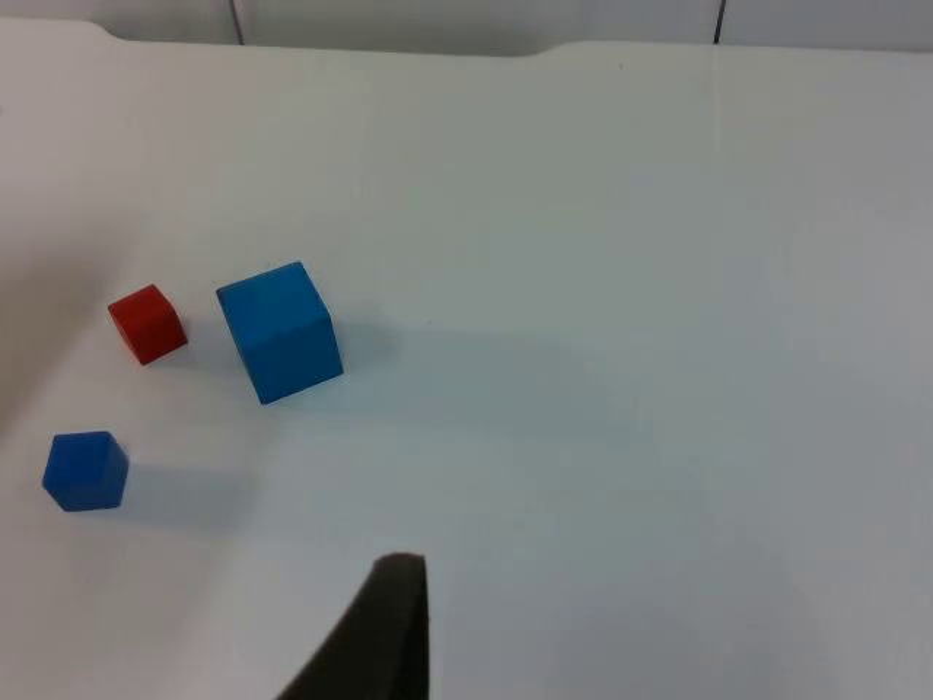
### Set the gripper width for the big blue block: how wide is it? Give it in mm.
50 millimetres

### what is distance of the big blue block to the camera
Give it in mm.
463 millimetres

